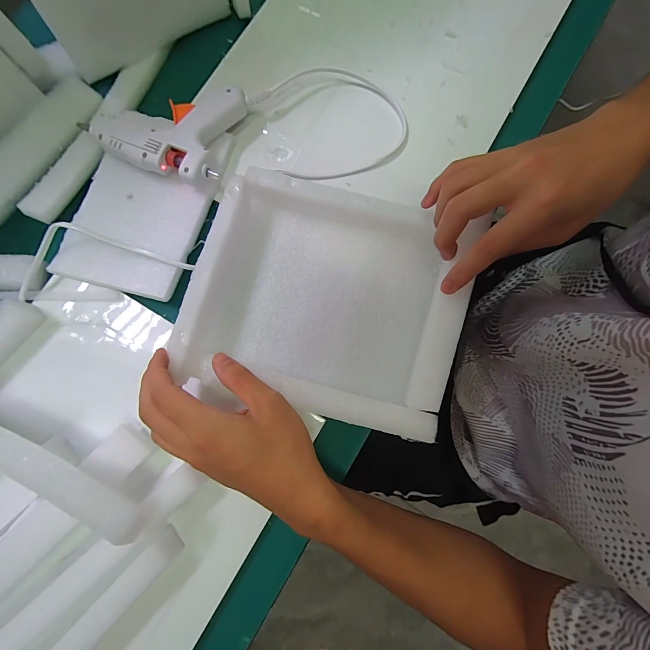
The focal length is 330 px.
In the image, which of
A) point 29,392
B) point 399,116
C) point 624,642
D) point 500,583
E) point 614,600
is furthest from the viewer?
point 399,116

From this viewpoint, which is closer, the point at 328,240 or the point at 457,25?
the point at 328,240

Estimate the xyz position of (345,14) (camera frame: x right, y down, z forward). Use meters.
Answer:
(0.023, -0.351, 0.375)

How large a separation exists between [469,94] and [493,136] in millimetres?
55

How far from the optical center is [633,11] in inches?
28.46

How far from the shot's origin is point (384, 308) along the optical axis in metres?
0.293

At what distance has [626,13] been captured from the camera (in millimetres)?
726

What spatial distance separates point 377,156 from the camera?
1.115 feet

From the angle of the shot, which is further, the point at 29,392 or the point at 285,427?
the point at 29,392

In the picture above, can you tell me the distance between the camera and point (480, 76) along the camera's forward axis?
0.358 metres

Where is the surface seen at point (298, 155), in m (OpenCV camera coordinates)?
(-0.027, -0.175, 0.343)

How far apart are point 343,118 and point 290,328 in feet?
0.772

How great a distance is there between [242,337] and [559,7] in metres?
0.497

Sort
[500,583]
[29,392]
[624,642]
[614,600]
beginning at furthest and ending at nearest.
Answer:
1. [29,392]
2. [500,583]
3. [614,600]
4. [624,642]

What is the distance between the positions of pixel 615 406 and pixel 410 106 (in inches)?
12.96

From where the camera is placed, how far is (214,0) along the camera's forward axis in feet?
1.211

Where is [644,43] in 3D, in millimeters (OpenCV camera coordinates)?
(723, -637, 750)

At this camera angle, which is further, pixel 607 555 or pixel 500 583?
pixel 500 583

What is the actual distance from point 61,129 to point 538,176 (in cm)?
43.7

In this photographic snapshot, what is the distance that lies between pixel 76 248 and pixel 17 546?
0.829ft

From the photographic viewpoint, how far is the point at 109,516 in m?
0.225

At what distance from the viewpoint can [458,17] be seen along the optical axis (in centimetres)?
36.8

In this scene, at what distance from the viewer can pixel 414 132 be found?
0.347 metres
